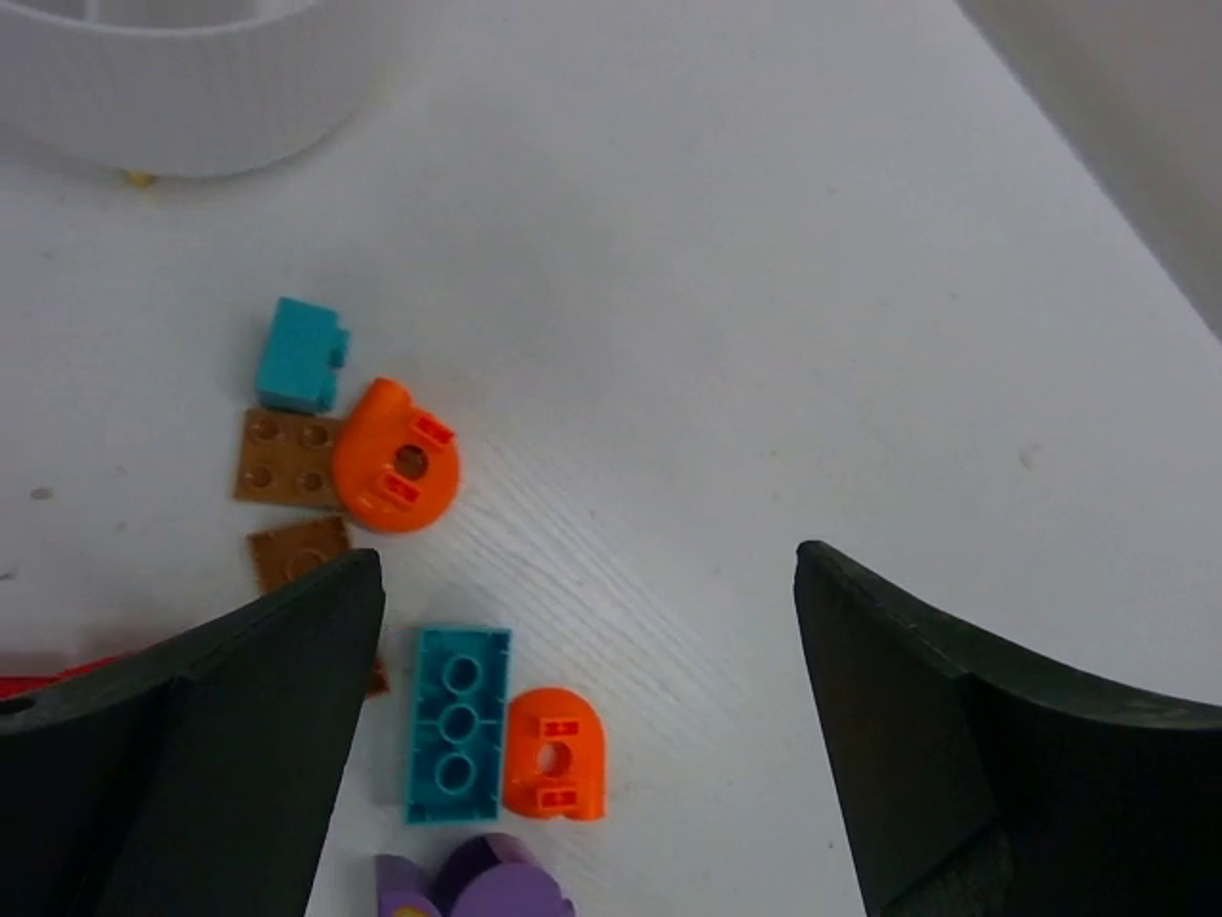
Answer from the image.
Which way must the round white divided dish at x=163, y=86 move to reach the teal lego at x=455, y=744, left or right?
right

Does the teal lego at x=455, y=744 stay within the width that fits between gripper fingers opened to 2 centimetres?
no

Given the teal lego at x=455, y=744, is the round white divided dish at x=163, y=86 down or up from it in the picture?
up

